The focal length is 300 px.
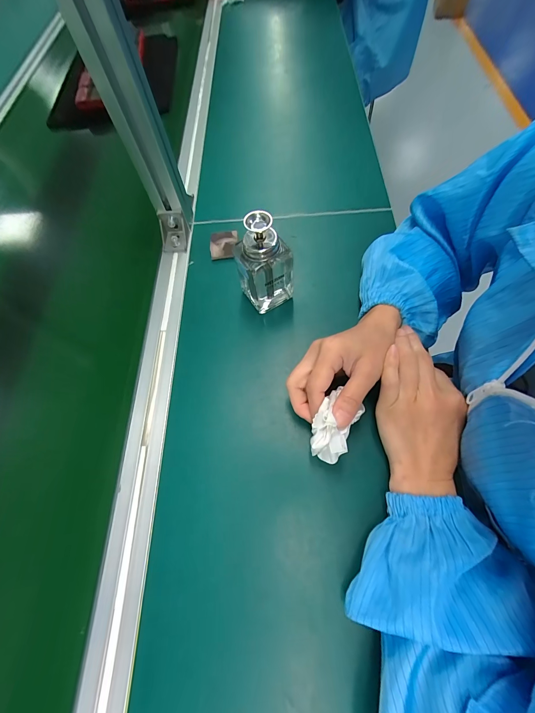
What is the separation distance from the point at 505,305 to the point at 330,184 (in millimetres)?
1144

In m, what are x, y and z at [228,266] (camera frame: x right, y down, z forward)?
(-0.056, -0.129, 0.435)

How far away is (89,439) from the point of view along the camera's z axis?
1.384m

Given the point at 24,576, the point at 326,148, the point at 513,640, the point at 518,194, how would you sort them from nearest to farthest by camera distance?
1. the point at 513,640
2. the point at 518,194
3. the point at 326,148
4. the point at 24,576

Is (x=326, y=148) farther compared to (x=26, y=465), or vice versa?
(x=26, y=465)

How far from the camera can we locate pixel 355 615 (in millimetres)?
224

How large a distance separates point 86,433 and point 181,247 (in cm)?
129.0

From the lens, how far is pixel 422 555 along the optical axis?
223 mm

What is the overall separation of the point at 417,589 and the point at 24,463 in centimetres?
160.8

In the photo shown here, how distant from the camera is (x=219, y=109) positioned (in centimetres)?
55.4

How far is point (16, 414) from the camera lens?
131.9 centimetres

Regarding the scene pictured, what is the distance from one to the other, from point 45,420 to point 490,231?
1.677 m

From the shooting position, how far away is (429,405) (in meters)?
0.266

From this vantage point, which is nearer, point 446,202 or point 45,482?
point 446,202

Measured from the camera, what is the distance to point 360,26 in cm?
71.7

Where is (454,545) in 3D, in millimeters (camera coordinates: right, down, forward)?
(135, 137, 219)

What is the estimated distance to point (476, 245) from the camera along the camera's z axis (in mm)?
307

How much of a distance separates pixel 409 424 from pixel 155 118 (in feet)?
1.342

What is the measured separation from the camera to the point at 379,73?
0.851 meters

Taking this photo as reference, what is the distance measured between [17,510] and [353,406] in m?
1.582

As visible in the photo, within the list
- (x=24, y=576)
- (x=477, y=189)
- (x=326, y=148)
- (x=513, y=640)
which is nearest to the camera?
(x=513, y=640)

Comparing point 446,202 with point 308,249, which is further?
point 308,249

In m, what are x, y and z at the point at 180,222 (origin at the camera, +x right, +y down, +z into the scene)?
(-0.124, -0.190, 0.431)
